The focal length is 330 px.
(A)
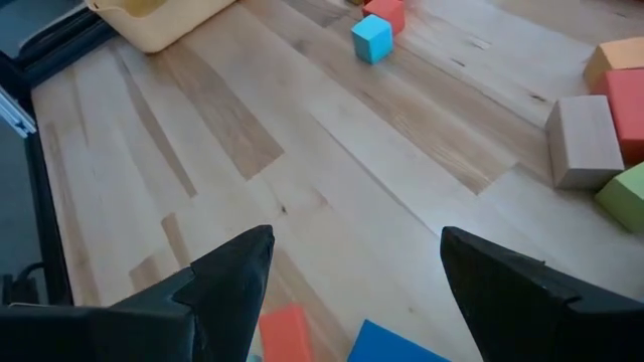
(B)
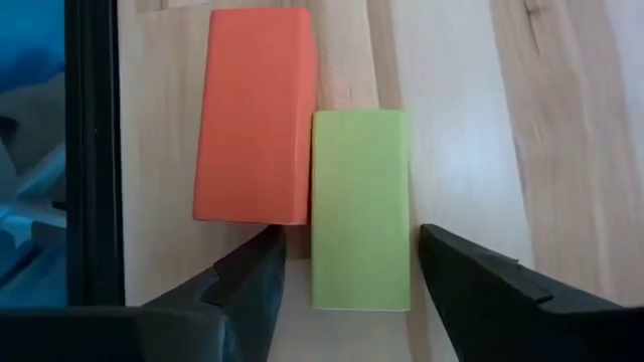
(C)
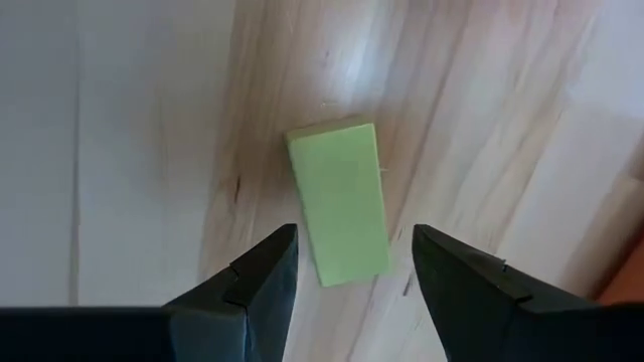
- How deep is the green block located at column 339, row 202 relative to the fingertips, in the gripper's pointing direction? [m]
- 0.008 meters.
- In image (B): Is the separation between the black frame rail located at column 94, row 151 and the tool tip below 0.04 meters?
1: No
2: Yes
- 1: No
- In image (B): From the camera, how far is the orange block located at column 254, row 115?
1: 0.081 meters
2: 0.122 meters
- 1: 0.081 meters
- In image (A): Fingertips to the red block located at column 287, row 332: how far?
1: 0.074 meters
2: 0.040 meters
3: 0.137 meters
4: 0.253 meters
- 3: 0.137 meters
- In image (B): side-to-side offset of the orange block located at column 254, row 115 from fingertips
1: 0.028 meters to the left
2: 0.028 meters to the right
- 1: 0.028 meters to the left
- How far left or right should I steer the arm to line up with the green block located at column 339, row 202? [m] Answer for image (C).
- 0.006 meters to the left.
